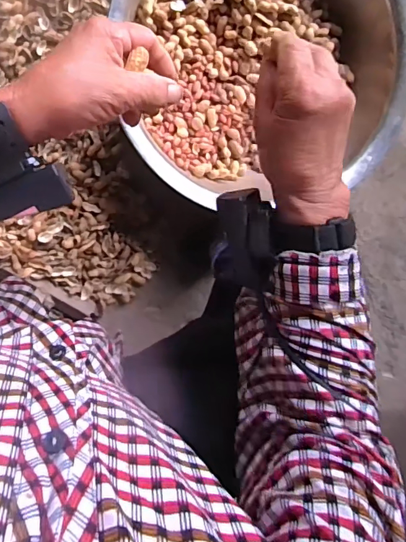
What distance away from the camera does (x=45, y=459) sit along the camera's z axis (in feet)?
0.820

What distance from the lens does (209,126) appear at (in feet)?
2.211

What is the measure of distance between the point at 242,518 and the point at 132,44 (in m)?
0.295

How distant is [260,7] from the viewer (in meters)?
0.625

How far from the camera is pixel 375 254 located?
0.891 meters

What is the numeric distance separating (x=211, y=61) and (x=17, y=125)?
48.6 cm

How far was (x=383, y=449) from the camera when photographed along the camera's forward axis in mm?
348

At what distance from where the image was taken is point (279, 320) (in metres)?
0.366

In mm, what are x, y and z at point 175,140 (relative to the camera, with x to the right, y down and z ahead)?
(-44, -204, 658)

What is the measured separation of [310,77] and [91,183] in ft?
1.539

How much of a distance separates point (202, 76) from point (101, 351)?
437mm

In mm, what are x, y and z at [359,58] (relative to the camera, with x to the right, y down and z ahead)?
(248, -347, 698)

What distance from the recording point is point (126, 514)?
256 mm

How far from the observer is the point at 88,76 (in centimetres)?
24.9

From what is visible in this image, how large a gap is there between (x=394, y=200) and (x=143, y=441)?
2.384ft

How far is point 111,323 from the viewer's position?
2.598 feet

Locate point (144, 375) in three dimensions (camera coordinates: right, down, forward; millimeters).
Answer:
(-75, 112, 567)

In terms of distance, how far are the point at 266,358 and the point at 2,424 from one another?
19.7cm
